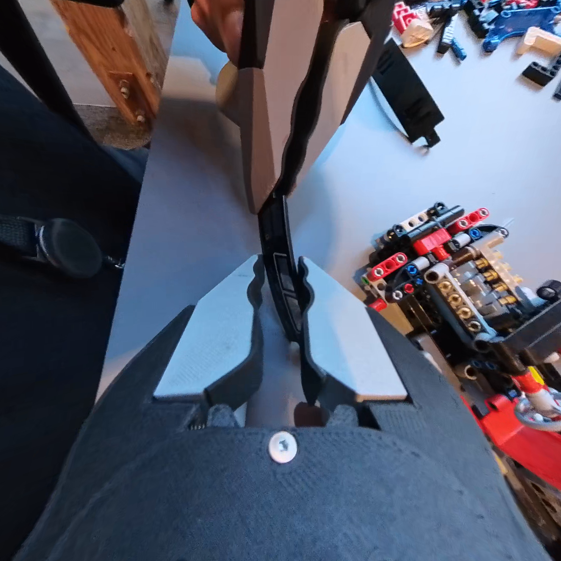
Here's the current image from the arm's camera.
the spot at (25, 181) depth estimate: 123 millimetres
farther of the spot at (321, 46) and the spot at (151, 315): the spot at (151, 315)
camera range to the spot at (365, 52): 126 millimetres
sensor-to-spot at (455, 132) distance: 195 millimetres
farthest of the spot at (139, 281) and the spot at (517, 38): the spot at (517, 38)
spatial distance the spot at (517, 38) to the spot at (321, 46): 250 millimetres
